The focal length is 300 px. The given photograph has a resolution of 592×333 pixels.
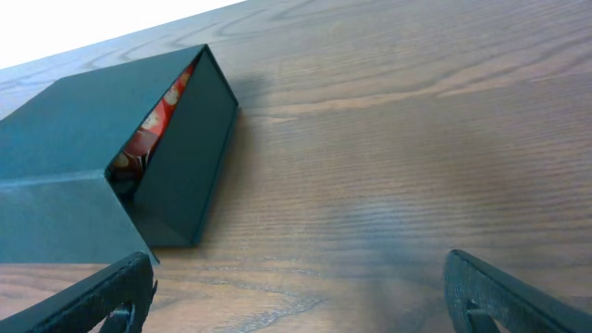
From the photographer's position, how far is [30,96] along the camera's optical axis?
1.874 feet

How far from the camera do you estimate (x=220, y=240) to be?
256 millimetres

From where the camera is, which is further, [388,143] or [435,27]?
[435,27]

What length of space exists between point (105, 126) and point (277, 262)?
165 millimetres

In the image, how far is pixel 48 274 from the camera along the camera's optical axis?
287 mm

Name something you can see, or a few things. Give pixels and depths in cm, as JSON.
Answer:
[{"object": "container", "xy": [190, 158], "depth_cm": 26.2}]

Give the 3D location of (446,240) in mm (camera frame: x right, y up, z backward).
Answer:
(105, -51, -204)

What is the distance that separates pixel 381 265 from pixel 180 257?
165mm

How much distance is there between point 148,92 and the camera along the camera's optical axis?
0.806 feet

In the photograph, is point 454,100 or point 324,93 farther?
point 324,93

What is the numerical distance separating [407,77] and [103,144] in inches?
11.17

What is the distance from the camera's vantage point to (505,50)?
0.298 metres

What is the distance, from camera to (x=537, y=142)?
0.750 ft

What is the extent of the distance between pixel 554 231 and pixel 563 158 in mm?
62

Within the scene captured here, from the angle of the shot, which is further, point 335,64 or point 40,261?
point 335,64

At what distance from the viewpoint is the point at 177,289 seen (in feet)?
0.784

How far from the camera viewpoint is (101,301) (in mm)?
71

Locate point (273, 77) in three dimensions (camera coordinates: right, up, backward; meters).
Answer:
(-0.025, 0.112, -0.381)
